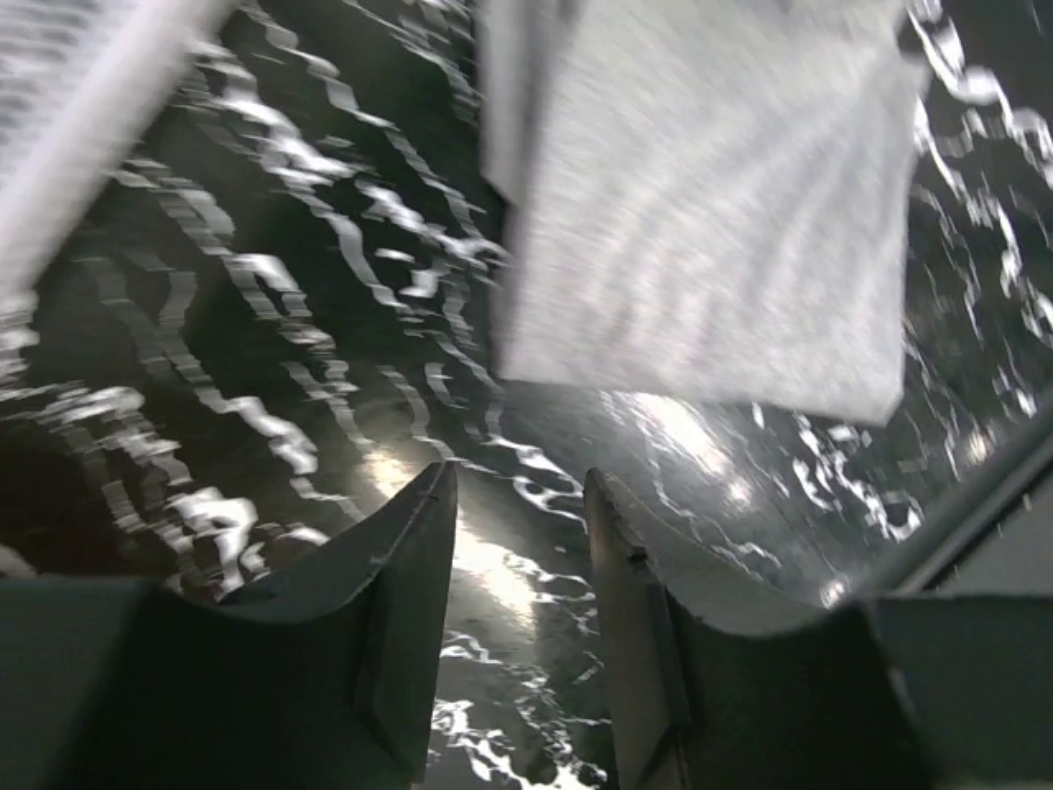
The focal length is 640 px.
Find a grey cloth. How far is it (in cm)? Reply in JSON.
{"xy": [708, 242], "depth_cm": 33.5}
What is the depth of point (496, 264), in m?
0.339
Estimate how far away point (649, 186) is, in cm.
31.8
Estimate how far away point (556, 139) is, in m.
0.307
